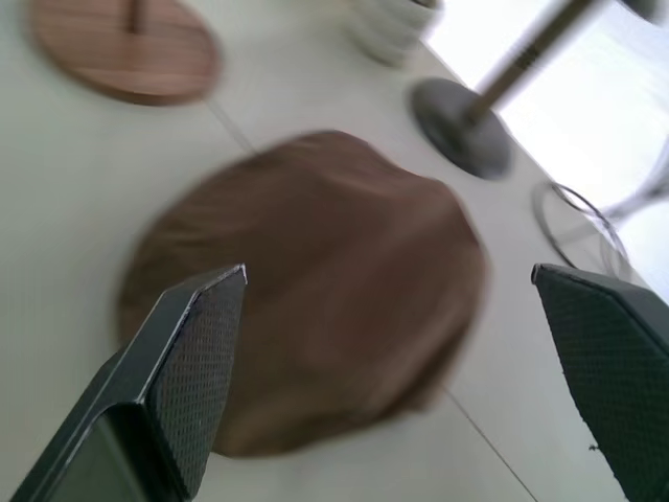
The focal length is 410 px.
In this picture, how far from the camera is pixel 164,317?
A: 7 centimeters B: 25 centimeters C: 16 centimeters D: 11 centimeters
A
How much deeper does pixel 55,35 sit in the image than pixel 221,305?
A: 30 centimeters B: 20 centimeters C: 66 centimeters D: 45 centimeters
B
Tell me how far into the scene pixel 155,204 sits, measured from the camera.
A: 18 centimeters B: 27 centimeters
B
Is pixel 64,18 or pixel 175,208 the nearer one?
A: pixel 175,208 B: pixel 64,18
A
